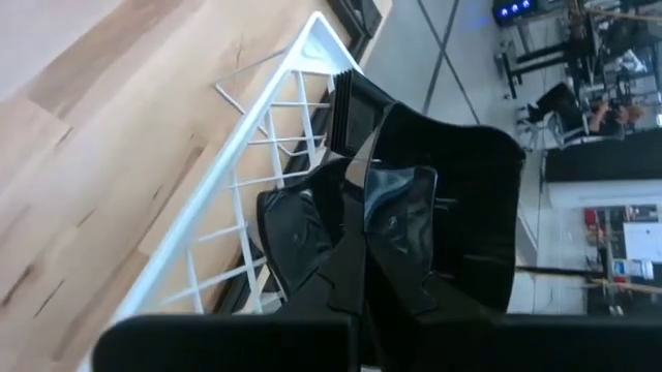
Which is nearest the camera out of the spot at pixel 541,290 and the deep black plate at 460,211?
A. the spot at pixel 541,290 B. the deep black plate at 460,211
B
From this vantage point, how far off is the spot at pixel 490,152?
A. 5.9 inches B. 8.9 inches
A
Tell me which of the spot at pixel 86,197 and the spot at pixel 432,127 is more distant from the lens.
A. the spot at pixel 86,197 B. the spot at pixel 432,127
A
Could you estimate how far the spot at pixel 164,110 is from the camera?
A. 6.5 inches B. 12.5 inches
B
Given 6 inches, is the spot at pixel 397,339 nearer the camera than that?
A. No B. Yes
B
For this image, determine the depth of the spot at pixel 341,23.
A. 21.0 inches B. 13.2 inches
A
